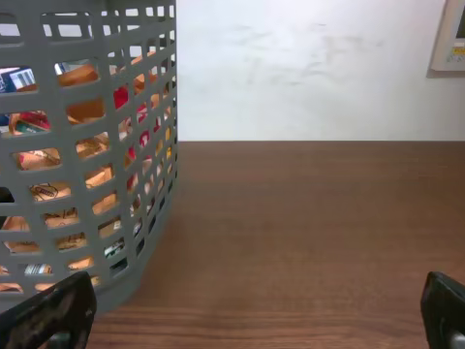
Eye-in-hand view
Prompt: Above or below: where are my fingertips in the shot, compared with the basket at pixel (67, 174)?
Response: below

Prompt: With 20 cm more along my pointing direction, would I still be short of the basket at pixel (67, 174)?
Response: no

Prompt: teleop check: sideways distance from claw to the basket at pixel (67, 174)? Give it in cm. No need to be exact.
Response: left 12 cm

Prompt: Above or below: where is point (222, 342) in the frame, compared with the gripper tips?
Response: below

